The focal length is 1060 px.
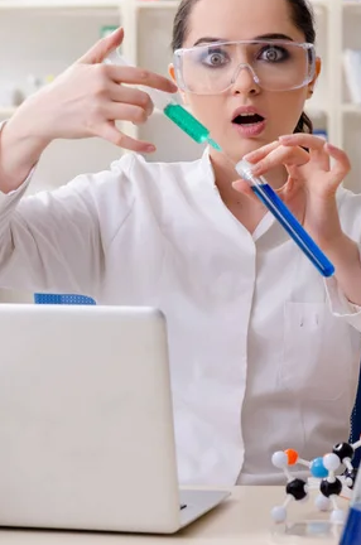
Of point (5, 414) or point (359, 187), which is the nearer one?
point (5, 414)

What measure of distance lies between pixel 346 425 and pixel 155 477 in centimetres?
70

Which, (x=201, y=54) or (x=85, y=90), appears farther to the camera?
(x=201, y=54)

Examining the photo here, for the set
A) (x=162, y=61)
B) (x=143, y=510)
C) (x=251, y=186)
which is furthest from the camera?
(x=162, y=61)

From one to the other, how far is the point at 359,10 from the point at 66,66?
1216 mm

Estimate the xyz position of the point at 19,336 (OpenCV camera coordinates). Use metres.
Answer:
(-0.15, 0.06, 1.00)

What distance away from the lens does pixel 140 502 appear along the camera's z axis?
3.27 ft

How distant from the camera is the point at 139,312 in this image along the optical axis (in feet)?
3.22

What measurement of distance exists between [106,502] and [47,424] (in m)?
0.09

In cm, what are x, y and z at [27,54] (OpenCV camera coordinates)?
(-63, -89, 435)

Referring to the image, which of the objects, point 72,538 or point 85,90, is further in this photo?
point 85,90

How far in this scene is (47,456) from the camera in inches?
39.6

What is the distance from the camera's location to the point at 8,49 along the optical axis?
4.36 metres

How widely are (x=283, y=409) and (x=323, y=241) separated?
371mm

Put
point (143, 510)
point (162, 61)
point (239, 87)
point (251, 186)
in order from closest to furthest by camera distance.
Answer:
1. point (143, 510)
2. point (251, 186)
3. point (239, 87)
4. point (162, 61)

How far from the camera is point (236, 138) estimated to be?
5.21 ft

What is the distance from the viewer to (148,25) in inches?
171

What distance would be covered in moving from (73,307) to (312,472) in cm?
36

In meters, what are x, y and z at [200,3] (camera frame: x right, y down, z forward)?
(0.03, -0.44, 1.72)

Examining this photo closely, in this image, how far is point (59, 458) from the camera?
3.29ft

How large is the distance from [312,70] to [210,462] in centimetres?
63

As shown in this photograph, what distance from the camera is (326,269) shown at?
107 cm

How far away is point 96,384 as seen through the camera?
989 mm
